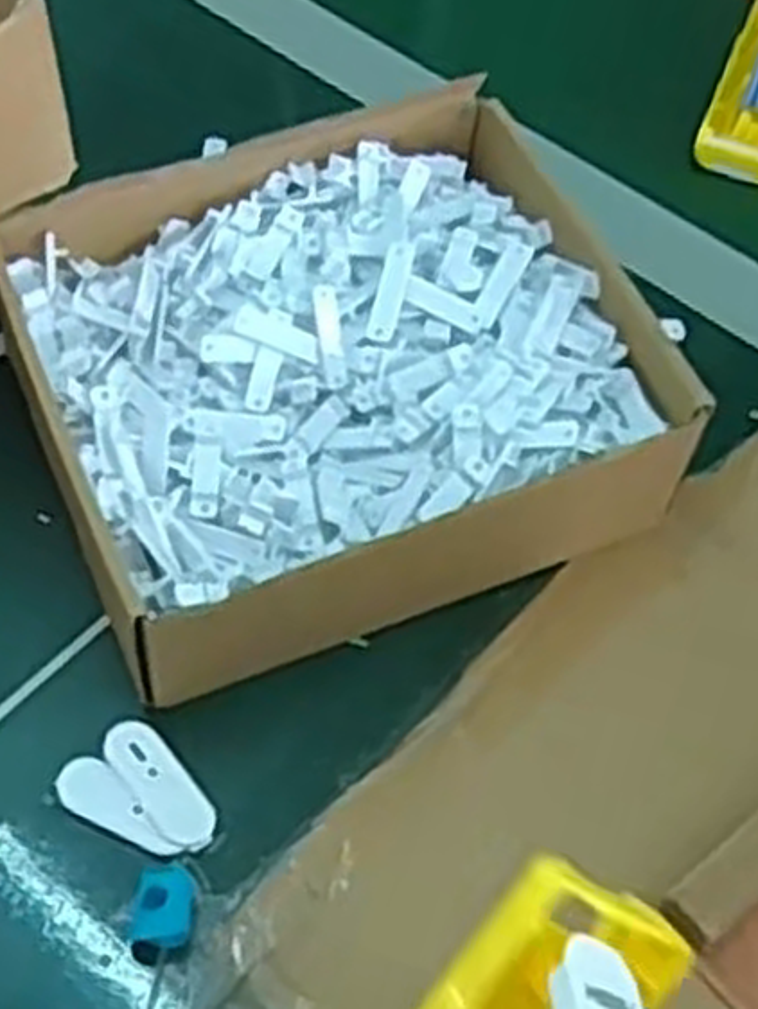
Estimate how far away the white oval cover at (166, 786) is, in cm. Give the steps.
Edge pixels: (117, 722), (206, 847)
True span ~ 5.1 cm
Span in the image = sqrt((206 - 117)**2 + (847 - 722)**2) = 153 px
Focal length ~ 1380 px
Distance = focal length * true span / span in the image = 1380 * 5.1 / 153 = 46.0 cm
